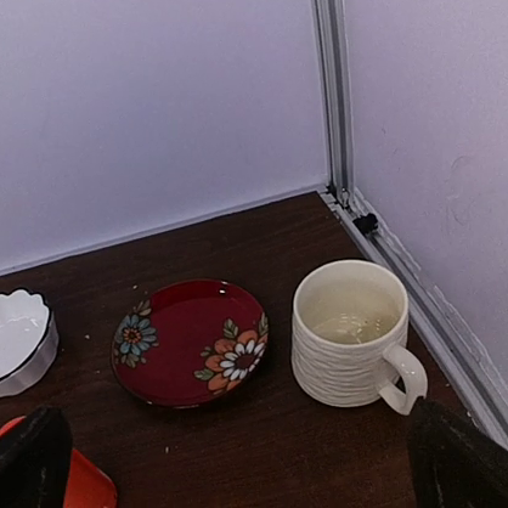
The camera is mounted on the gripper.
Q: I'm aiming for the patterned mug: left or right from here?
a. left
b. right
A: b
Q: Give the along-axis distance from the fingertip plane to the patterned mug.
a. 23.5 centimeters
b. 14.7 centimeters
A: b
